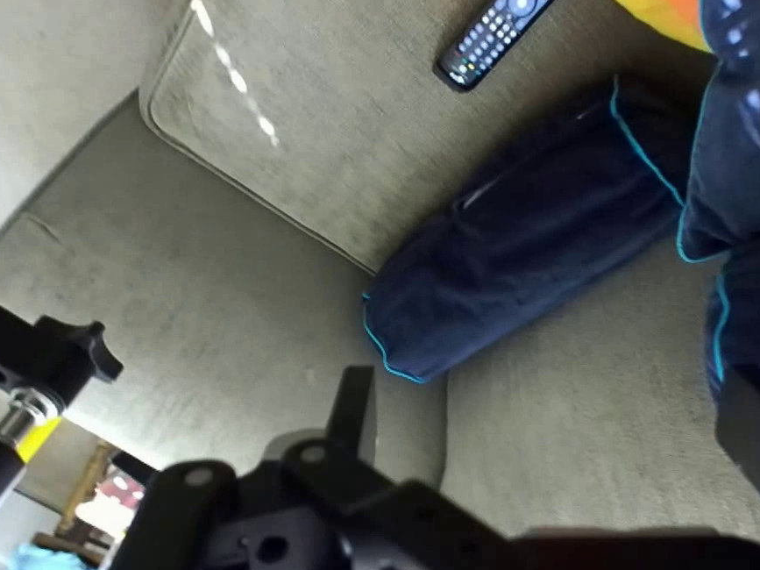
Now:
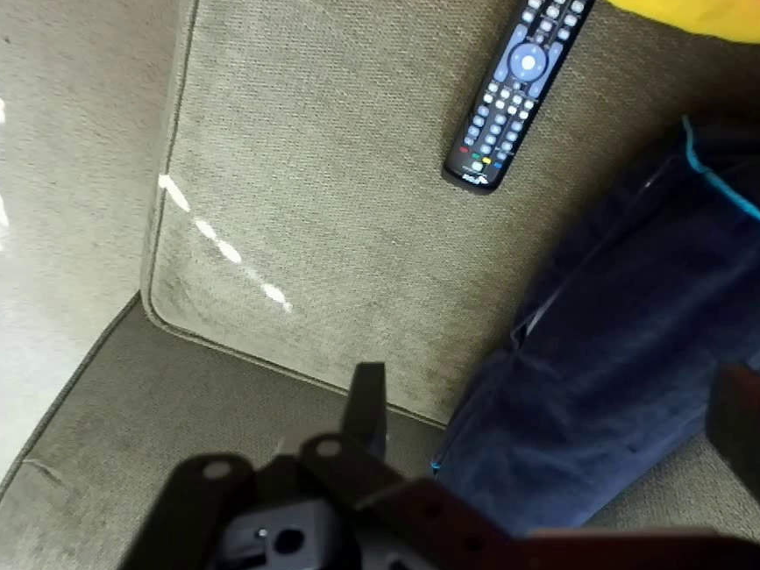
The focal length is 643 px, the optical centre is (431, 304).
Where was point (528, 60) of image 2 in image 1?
[522, 0]
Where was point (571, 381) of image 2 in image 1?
[491, 244]
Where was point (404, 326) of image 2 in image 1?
[367, 181]
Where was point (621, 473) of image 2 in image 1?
[505, 318]
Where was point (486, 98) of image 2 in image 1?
[484, 19]
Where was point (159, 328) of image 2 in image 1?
[151, 130]
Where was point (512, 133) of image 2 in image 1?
[495, 51]
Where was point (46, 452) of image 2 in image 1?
[44, 211]
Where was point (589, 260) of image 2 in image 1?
[525, 162]
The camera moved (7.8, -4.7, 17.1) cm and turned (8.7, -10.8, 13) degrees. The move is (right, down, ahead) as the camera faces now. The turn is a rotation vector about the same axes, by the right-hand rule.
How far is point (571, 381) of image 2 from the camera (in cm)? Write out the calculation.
Same point in image 1: (491, 244)
Lens distortion: small
With the camera's turn undone = (491, 244) rotated by (-8.7, 10.8, -13) degrees = (611, 315)
Shift in y = 315 - 381 = -66 px
Pixels from centre = 315 - 304 = 11 px
Depth = (focal length × move down - pixels from centre × move ahead) / shift = (643 × (-4.7) - 11 × 17.1) / (-66) = (-3022.1 - 188.1) / (-66) = -3210.2 / (-66) = 48.6 cm
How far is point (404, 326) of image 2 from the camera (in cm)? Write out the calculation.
Same point in image 1: (367, 181)
Lens distortion: small
With the camera's turn undone = (367, 181) rotated by (-8.7, 10.8, -13) degrees = (473, 283)
Shift in x = 473 - 404 = 69 px
Pixels from centre = 473 - 431 = 42 px
Depth = (focal length × move right - pixels from centre × move ahead) / shift = (643 × 7.8 - 42 × 17.1) / 69 = (5015.4 - 718.2) / 69 = 4297.2 / 69 = 62.3 cm
